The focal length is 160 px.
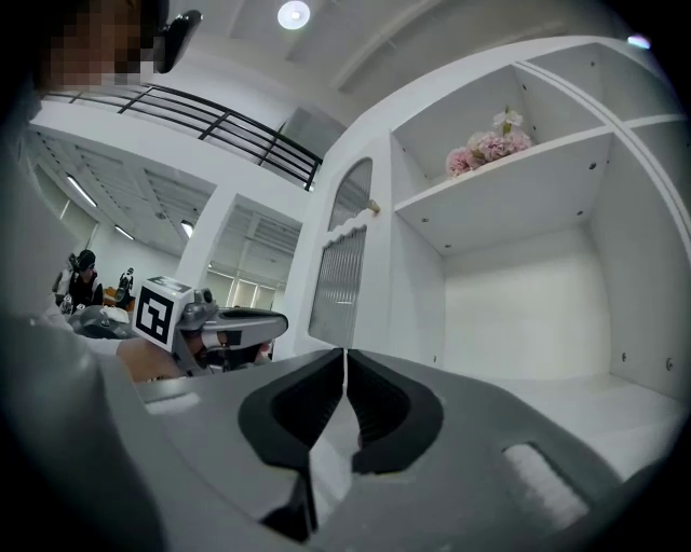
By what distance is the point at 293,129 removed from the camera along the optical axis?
2.724m

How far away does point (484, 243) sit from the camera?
1.020 ft

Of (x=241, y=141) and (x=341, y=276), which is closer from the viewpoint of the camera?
(x=341, y=276)

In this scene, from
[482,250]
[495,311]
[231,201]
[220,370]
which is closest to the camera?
[220,370]

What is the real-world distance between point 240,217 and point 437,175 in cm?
217.1

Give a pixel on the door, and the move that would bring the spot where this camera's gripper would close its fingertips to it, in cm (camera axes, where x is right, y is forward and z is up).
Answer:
(339, 280), offset (-0.8, 24.6, 3.6)

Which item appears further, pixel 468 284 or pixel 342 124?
pixel 342 124

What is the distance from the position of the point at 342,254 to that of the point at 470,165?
30.0 cm

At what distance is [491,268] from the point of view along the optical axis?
0.985 ft

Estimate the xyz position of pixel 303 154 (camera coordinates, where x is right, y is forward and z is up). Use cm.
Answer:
(-64.7, 213.7, 181.2)

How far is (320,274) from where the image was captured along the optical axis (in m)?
0.431

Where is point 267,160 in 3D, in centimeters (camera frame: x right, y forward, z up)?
(-110.7, 188.9, 158.4)

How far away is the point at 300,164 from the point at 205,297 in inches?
102.40

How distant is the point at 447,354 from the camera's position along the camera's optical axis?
1.071 ft

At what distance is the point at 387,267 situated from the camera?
248mm

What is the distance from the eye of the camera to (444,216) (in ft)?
0.884

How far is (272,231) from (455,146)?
224.4 centimetres

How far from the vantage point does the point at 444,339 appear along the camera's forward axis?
0.345 metres
